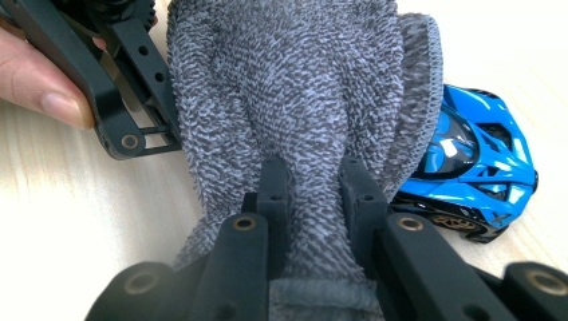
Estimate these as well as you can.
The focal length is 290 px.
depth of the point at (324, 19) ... 0.106 metres.
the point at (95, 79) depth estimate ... 0.088 metres.
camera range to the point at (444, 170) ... 0.124 metres.
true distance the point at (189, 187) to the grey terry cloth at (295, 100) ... 0.082 metres.
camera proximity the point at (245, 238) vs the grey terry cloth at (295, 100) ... The point at (245, 238).
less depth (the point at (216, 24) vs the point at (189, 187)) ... The point at (216, 24).
